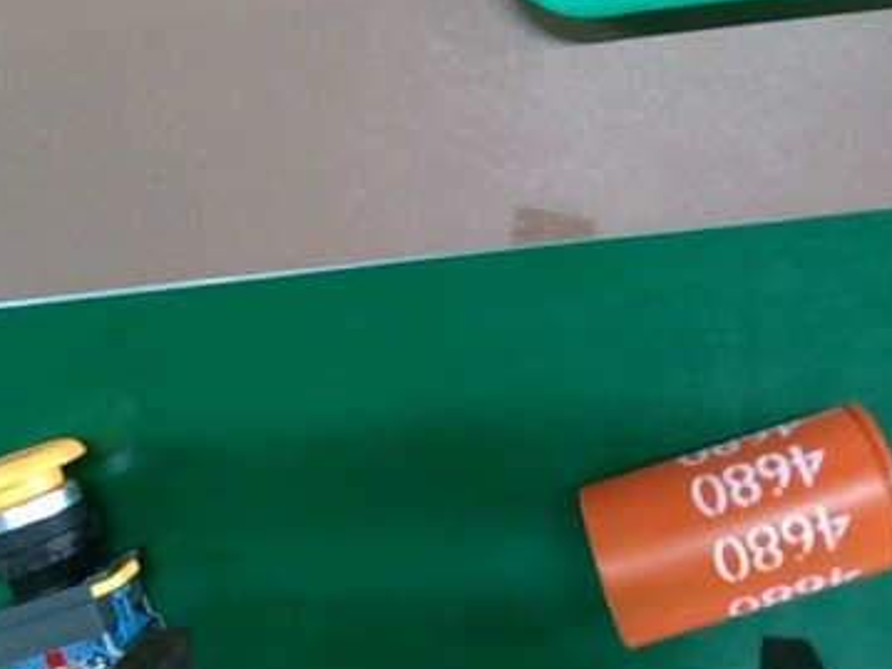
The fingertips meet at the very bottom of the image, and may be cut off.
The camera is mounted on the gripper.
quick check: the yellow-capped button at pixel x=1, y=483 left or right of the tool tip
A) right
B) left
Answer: B
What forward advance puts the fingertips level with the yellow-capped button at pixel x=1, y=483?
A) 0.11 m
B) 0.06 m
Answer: A
